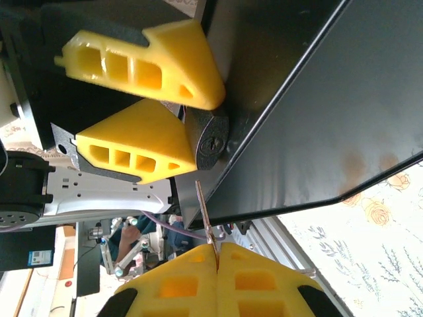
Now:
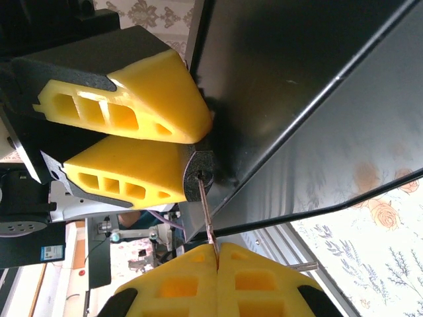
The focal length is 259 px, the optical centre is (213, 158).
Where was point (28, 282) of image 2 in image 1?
[11, 291]
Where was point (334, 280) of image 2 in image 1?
[327, 281]
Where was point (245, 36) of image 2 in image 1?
[252, 13]
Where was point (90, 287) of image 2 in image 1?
[78, 295]
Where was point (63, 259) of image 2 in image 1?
[51, 264]
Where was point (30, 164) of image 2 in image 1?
[35, 140]
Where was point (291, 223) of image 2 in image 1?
[285, 225]
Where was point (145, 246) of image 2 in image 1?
[135, 257]
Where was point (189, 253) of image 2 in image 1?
on the gripper
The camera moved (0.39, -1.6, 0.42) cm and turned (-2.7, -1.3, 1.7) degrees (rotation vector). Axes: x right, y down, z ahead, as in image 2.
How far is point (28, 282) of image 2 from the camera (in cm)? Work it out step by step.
Same point in image 1: (11, 291)
Lens distortion: small
Corrected for the turn = (11, 291) rotated by (2.7, 1.3, -1.7) degrees = (28, 279)
Disparity in y = 279 - 282 = -3 px, too small to triangulate
Depth by eye ≈ 415.7 cm
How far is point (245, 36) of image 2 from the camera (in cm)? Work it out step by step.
Same point in image 1: (252, 13)
Lens distortion: small
Corrected for the turn = (252, 13) rotated by (2.7, 1.3, -1.7) degrees = (255, -5)
Disparity in y = -5 - 36 = -41 px
Pixels from centre = -5 - 158 = -163 px
Depth = (focal length × move down - pixels from centre × move ahead) / disparity = (259 × (-1.6) - (-163) × 0.42) / (-41) = (-414.4 - (-68.46)) / (-41) = -345.94 / (-41) = 8.4 cm
